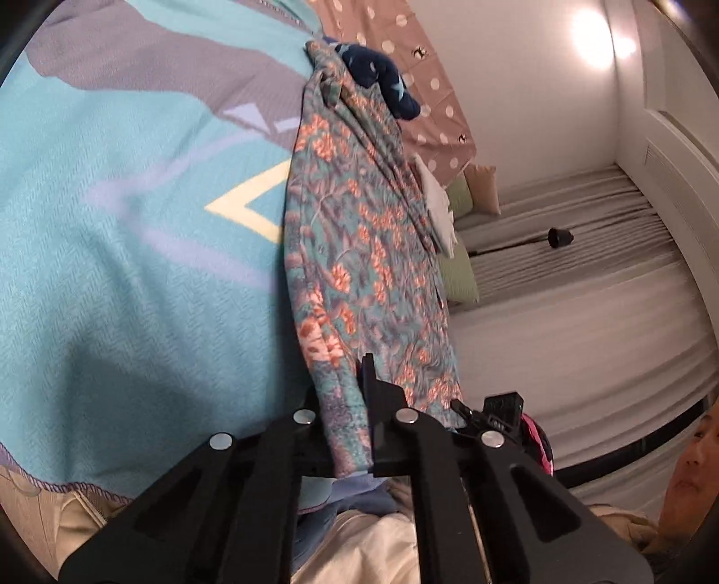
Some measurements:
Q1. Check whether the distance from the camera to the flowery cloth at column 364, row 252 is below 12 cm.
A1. No.

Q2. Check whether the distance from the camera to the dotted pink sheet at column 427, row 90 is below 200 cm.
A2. Yes.

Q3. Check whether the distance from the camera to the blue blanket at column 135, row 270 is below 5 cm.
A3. No.

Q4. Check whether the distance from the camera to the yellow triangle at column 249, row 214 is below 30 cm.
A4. Yes.

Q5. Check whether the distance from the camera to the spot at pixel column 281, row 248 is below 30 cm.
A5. Yes.

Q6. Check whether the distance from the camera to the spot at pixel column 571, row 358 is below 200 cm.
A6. Yes.

